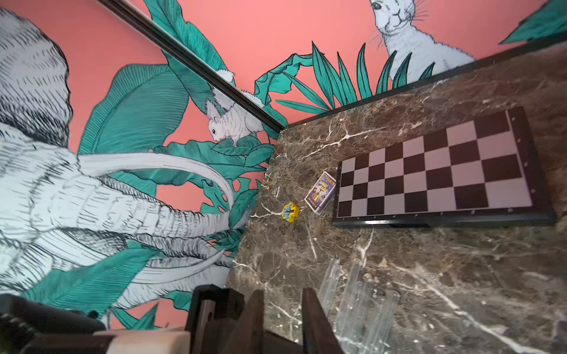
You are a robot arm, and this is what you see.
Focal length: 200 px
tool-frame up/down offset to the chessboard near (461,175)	1.1 in down
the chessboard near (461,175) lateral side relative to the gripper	right
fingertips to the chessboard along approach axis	7.6 in
